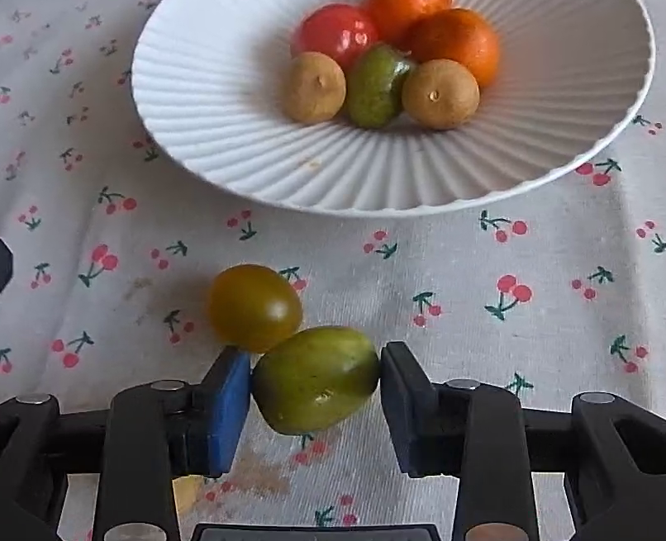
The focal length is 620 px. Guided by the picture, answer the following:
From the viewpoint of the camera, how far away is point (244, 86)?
25.3 cm

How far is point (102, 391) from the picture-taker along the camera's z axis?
20.4cm

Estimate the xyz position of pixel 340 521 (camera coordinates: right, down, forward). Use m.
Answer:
(0.003, 0.074, 0.170)

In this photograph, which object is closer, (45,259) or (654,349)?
(654,349)

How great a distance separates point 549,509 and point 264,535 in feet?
0.36

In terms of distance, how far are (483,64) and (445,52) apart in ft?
0.05

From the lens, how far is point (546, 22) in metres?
0.24

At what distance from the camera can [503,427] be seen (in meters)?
0.08

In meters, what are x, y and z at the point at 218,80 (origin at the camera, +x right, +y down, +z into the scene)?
(-0.049, -0.080, 0.250)

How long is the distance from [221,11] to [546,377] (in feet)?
0.70

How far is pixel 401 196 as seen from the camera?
0.19 metres

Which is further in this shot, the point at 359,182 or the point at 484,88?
the point at 484,88

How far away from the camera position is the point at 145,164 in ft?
0.84

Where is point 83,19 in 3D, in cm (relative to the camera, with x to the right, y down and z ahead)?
(-15.3, -15.1, 33.3)

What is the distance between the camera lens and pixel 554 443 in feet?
0.29

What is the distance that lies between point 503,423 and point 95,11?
352 millimetres

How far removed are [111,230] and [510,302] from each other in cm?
15.7

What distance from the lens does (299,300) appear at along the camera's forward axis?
19.8 centimetres

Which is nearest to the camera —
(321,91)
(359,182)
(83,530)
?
(83,530)

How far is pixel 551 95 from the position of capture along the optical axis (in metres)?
0.22

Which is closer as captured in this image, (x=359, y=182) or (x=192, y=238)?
(x=359, y=182)

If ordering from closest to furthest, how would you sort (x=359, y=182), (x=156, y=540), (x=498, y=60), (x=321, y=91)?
(x=156, y=540)
(x=359, y=182)
(x=321, y=91)
(x=498, y=60)

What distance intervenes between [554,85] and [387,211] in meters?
0.10
